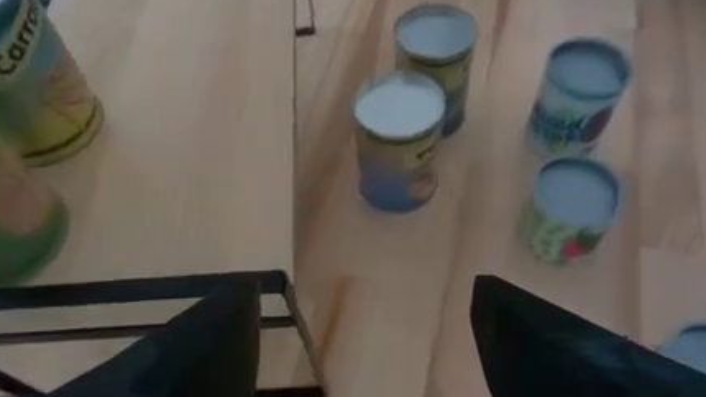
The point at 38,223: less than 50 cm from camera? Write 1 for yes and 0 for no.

1

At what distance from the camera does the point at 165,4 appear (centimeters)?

In camera coordinates, the point at 165,4 has a depth of 40.1 cm.

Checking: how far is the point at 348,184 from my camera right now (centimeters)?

Along the camera's viewing axis, the point at 348,184 is 48.0 cm out.

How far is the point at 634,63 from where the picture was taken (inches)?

Relative to the camera, the point at 634,63 sits at a depth of 21.5 in.

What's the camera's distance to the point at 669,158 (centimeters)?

From where the picture was taken, the point at 669,158 is about 47.5 cm away.

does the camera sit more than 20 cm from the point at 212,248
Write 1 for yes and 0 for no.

1

